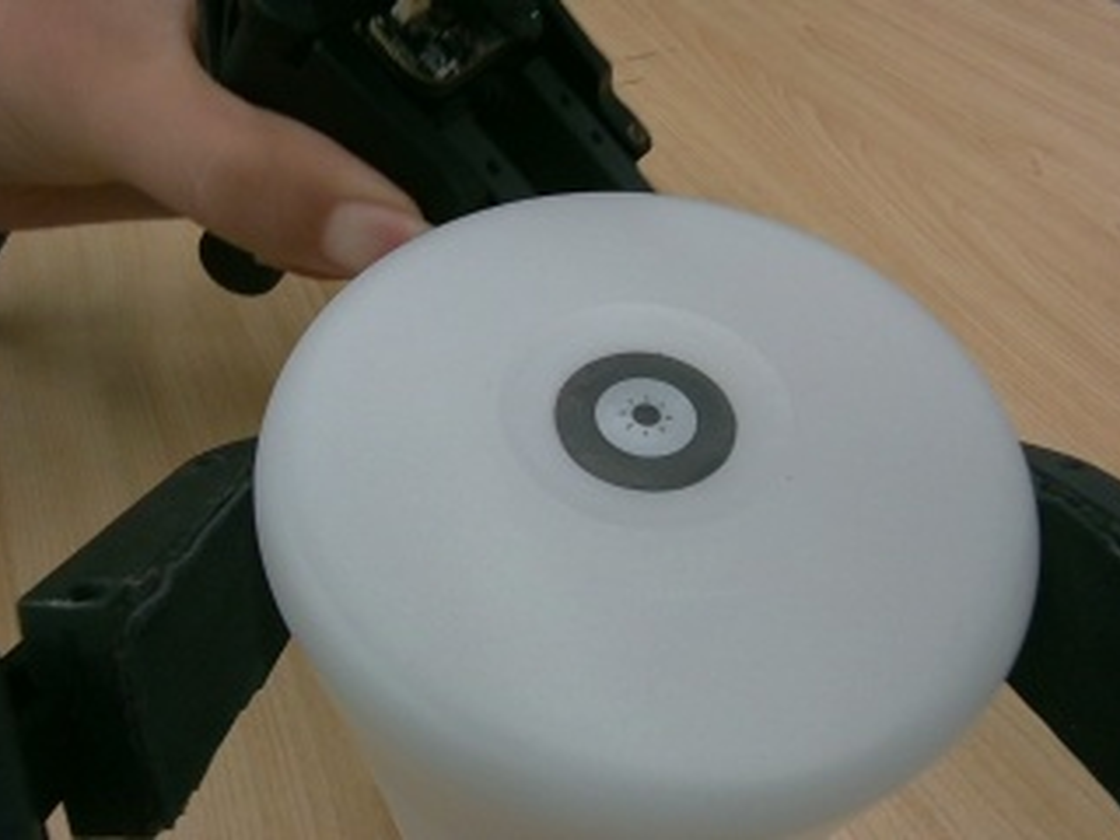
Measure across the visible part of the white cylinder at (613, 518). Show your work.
True size ≈ 7.3 cm
Edges: (260, 518), (1034, 518)
Size in pixels = 1034 - 260 = 774 px
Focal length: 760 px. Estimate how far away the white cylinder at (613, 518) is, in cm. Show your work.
Depth = focal length · true size / size in pixels = 760 · 7.3 / 774 = 7.2 cm
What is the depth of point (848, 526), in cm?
6.9
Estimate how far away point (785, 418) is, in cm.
7.6
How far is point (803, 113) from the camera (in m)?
0.35
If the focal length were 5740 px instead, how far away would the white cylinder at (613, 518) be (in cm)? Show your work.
Depth = focal length · true size / size in pixels = 5740 · 7.3 / 774 = 54.1 cm
